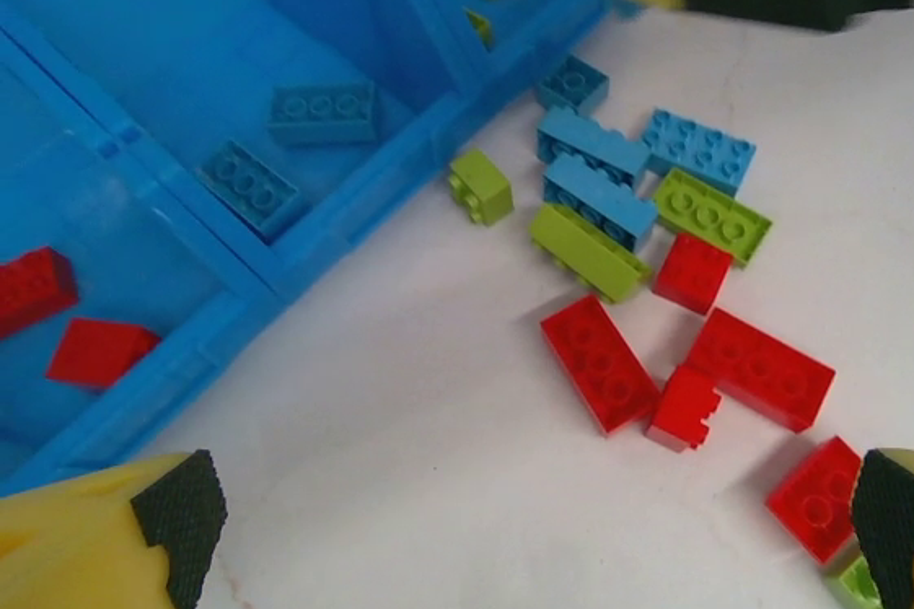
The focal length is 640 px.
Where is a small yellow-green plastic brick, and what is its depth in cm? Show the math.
Pixel: (479, 188)
Edge pixels: (457, 160), (503, 215)
Size in the image = sqrt((503 - 457)**2 + (215 - 160)**2) = 72 px
Physical size ~ 4.0 cm
Distance from the camera = focal length * physical size / size in the image = 640 * 4.0 / 72 = 35.6 cm
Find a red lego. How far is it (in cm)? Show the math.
Pixel: (613, 383)
Edge pixels: (565, 308), (636, 419)
Size in the image = sqrt((636 - 565)**2 + (419 - 308)**2) = 132 px
Physical size ~ 6.4 cm
Distance from the camera = focal length * physical size / size in the image = 640 * 6.4 / 132 = 31.0 cm
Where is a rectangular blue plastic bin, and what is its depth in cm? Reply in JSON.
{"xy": [150, 266], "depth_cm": 36.5}
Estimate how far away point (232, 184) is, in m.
0.366
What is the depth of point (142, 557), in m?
0.078
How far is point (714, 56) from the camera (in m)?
0.420
